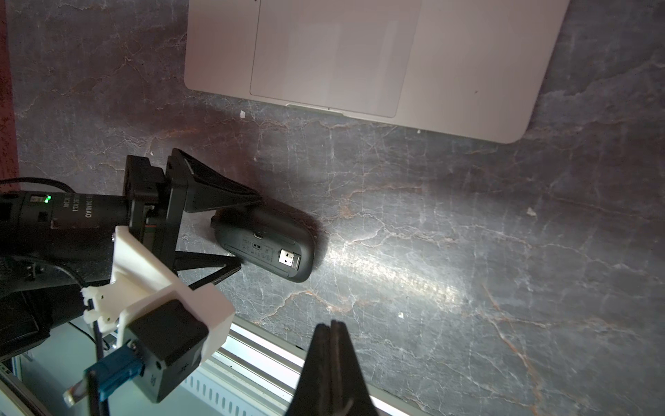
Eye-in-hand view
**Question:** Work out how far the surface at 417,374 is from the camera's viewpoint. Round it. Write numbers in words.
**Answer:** twenty-one centimetres

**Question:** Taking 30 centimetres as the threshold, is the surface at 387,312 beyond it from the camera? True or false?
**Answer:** false

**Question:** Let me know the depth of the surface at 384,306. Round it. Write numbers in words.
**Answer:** twenty-one centimetres

